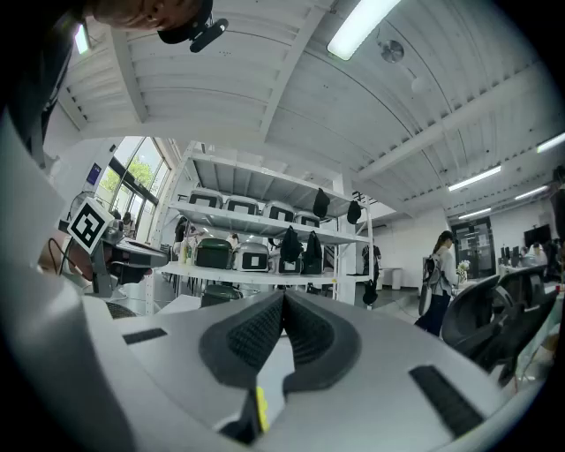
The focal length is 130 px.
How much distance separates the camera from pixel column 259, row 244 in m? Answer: 1.23
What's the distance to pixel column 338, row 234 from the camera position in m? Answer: 1.21
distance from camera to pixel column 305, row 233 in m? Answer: 1.15
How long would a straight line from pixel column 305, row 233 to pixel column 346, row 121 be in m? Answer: 1.64
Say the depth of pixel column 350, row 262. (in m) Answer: 1.79
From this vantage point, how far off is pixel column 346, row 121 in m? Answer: 1.43
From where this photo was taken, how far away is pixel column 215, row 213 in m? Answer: 0.85
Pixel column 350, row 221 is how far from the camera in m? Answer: 1.32
